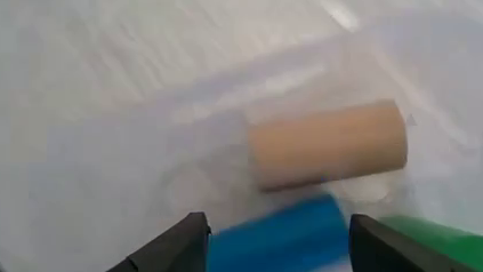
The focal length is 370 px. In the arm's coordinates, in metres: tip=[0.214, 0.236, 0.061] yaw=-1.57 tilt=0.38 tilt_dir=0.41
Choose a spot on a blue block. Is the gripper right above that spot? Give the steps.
Blue block: at (279, 246)
Spot straight below the gripper: (288, 209)
Offset right in the image ≈ -0.003 m
Offset up in the image ≈ -0.013 m
Image right, in the arm's axes = (cos(yaw), sin(yaw)) = (cos(-1.57), sin(-1.57)) = (0.001, -1.000)
Image up, in the arm's axes = (-sin(yaw), cos(yaw)) = (1.000, 0.001)
Move = offset right * image right + offset up * image up = -0.003 * (0.001, -1.000) + (-0.013) * (1.000, 0.001) = (-0.013, 0.003) m
Target = tip + move = (0.214, 0.236) + (-0.013, 0.003) = (0.201, 0.239) m
Distance to move = sqrt((-0.013)^2 + 0.003^2) = 0.013 m
Lined up (within 0.02 m)? 0.013 < 0.02, so yes
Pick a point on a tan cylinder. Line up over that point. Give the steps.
Tan cylinder: at (345, 143)
Spot straight below the gripper: (288, 209)
Offset right in the image ≈ 0.022 m
Offset up in the image ≈ 0.026 m
Image right, in the arm's axes = (cos(yaw), sin(yaw)) = (cos(-1.57), sin(-1.57)) = (0.001, -1.000)
Image up, in the arm's axes = (-sin(yaw), cos(yaw)) = (1.000, 0.001)
Move = offset right * image right + offset up * image up = 0.022 * (0.001, -1.000) + 0.026 * (1.000, 0.001) = (0.026, -0.022) m
Target = tip + move = (0.214, 0.236) + (0.026, -0.022) = (0.240, 0.214) m
Distance to move = sqrt(0.026^2 + (-0.022)^2) = 0.034 m
Already lined up (within 0.02 m)? 0.034 >= 0.02, so no
